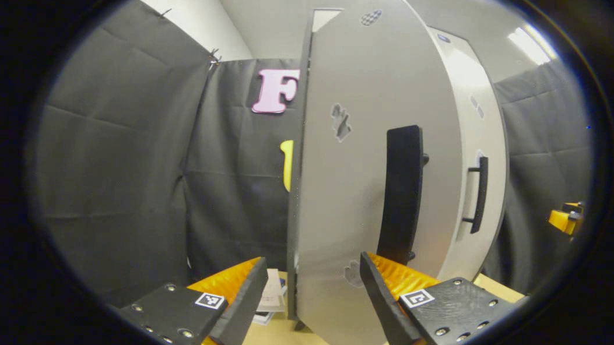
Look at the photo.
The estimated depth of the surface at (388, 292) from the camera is 8 centimetres.
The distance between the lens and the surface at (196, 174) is 84 centimetres.
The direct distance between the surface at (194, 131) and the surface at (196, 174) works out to 26 centimetres.
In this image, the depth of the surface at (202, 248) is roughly 83 centimetres.
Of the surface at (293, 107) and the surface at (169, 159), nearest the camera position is the surface at (169, 159).
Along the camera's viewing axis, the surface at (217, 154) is 86 centimetres out.
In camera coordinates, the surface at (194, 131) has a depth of 85 centimetres.
